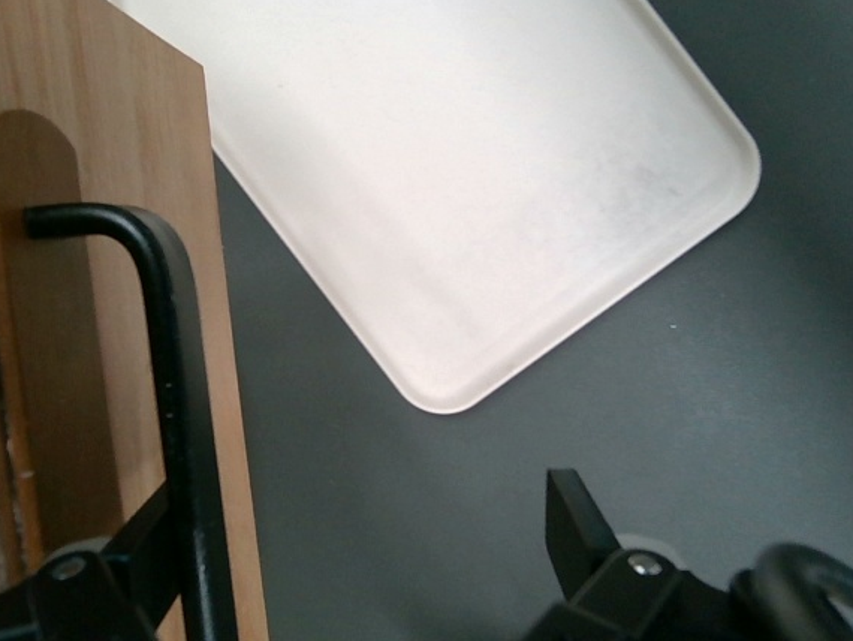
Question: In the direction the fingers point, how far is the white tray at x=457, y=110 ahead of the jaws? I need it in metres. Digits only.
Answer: 0.238

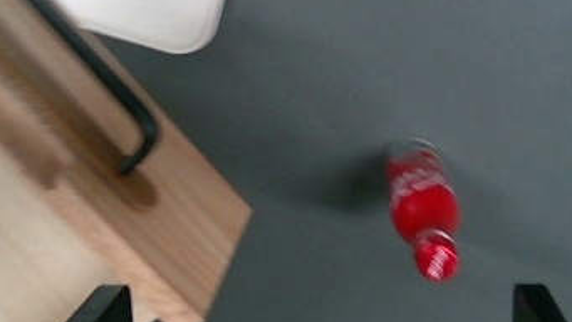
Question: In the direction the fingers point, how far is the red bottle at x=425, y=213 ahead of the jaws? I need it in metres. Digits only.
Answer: 0.314

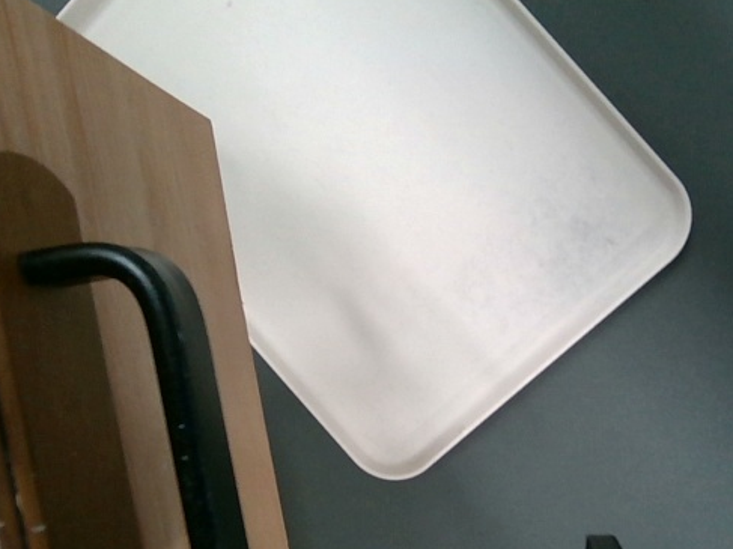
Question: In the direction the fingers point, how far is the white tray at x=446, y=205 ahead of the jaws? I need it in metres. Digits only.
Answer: 0.233

